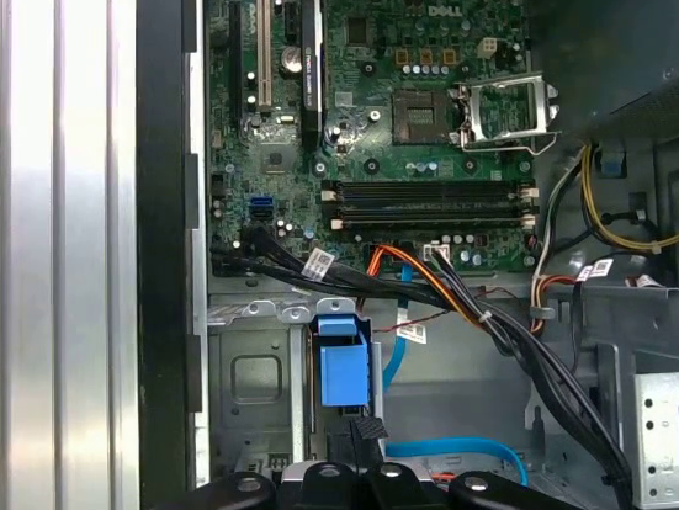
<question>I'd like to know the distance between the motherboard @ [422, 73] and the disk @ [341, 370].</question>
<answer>251 mm</answer>
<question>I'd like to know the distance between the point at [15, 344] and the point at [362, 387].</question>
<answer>283 mm</answer>
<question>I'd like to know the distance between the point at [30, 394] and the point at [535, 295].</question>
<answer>379 mm</answer>
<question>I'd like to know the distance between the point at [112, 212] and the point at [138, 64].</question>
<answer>195 mm</answer>
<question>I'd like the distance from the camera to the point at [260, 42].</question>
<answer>353 mm</answer>
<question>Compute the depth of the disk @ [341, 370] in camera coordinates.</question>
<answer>218 mm</answer>
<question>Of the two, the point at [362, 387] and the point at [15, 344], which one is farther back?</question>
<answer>The point at [15, 344]</answer>
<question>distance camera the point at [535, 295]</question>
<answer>361 mm</answer>
